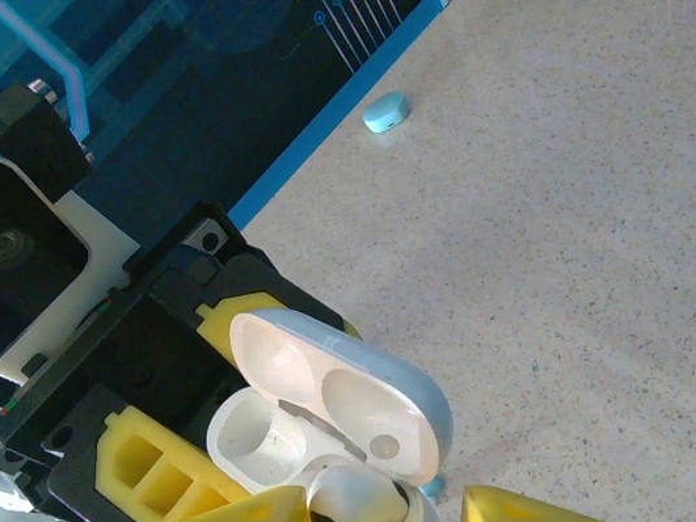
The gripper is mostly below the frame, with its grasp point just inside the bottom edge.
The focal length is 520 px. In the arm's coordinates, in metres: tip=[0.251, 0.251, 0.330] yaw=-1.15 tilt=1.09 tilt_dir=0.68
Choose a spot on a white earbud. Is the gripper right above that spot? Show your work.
White earbud: at (357, 509)
Where the gripper would land: (384, 510)
Offset right in the picture ≈ -0.004 m
Offset up in the picture ≈ -0.001 m
Picture right, in the arm's axes = (cos(yaw), sin(yaw)) = (cos(-1.15), sin(-1.15)) = (0.408, -0.913)
Picture up, in the arm's axes = (-sin(yaw), cos(yaw)) = (0.913, 0.408)
Move = offset right * picture right + offset up * picture up = -0.004 * (0.408, -0.913) + (-0.001) * (0.913, 0.408) = (-0.003, 0.003) m
Target = tip + move = (0.251, 0.251) + (-0.003, 0.003) = (0.248, 0.254) m
Length of the move = sqrt((-0.003)^2 + 0.003^2) = 0.004 m
Lined up (within 0.02 m)? 0.004 < 0.02, so yes
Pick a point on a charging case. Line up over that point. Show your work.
Charging case: at (264, 440)
Where the gripper would land: (384, 510)
Offset right in the picture ≈ -0.034 m
Offset up in the picture ≈ 0.021 m
Picture right, in the arm's axes = (cos(yaw), sin(yaw)) = (cos(-1.15), sin(-1.15)) = (0.408, -0.913)
Picture up, in the arm's axes = (-sin(yaw), cos(yaw)) = (0.913, 0.408)
Move = offset right * picture right + offset up * picture up = -0.034 * (0.408, -0.913) + 0.021 * (0.913, 0.408) = (0.005, 0.040) m
Target = tip + move = (0.251, 0.251) + (0.005, 0.040) = (0.256, 0.291) m
Length of the move = sqrt(0.005^2 + 0.040^2) = 0.040 m
Lined up already (within 0.02 m)? 0.040 >= 0.02, so no
